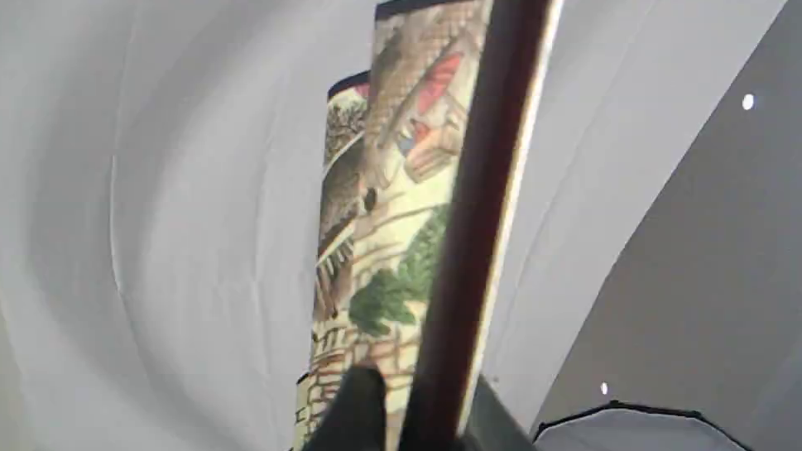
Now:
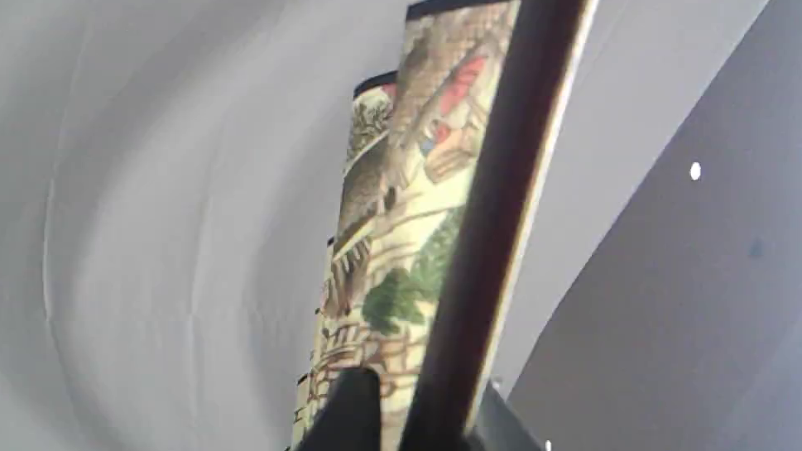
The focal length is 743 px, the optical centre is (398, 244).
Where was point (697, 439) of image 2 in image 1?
[760, 375]
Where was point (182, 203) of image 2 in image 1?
[242, 171]
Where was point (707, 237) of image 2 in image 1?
[766, 169]
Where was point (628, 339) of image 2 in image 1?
[686, 278]
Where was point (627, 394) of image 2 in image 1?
[687, 333]
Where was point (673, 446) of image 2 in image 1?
[736, 383]
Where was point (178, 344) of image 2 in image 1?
[245, 311]
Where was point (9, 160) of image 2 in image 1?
[70, 139]
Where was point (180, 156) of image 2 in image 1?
[237, 123]
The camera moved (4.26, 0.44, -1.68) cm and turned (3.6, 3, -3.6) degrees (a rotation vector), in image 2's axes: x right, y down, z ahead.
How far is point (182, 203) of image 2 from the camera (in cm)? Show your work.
Match in image 1: (242, 171)
Lens distortion: small
With the camera's turn undone = (242, 171) rotated by (-3.6, -3, 3.6) degrees = (205, 206)
Parallax in x = 205 - 182 = 23 px
Pixels from centre = 205 - 398 = -193 px
Depth = (focal length × move right - pixels from centre × move ahead) / parallax = (743 × 4.26 - (-193) × (-1.68)) / 23 = (3165.18 - 324.24) / 23 = 2840.94 / 23 = 123.5 cm
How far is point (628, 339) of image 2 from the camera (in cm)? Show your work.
Match in image 1: (686, 278)
Lens distortion: small
With the camera's turn undone = (686, 278) rotated by (-3.6, -3, 3.6) degrees = (639, 341)
Parallax in x = 639 - 628 = 11 px
Pixels from centre = 639 - 398 = 241 px
Depth = (focal length × move right - pixels from centre × move ahead) / parallax = (743 × 4.26 - 241 × (-1.68)) / 11 = (3165.18 - (-404.88)) / 11 = 3570.06 / 11 = 324.6 cm
